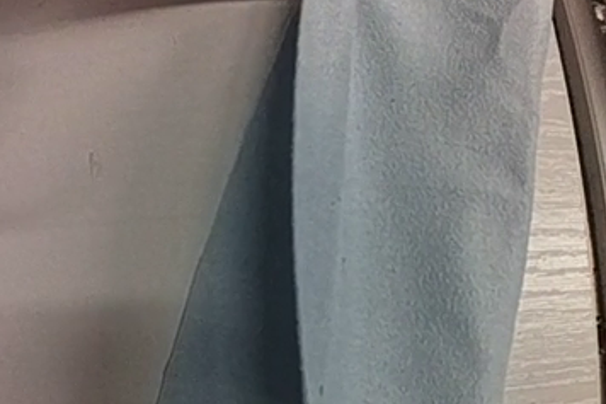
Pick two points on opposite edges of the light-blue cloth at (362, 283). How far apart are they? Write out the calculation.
Real size ≈ 6.7 cm
Endpoints: (201, 260), (516, 305)
Size in pixels = sqrt((516 - 201)^2 + (305 - 260)^2) = 318 px
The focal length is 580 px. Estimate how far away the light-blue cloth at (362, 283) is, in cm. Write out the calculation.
Depth = focal length * real size / size in pixels = 580 * 6.7 / 318 = 12.2 cm
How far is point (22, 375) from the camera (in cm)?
11.3
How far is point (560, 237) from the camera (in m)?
0.122
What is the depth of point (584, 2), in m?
0.134
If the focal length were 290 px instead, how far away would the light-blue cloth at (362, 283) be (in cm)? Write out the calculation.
Depth = focal length * real size / size in pixels = 290 * 6.7 / 318 = 6.1 cm
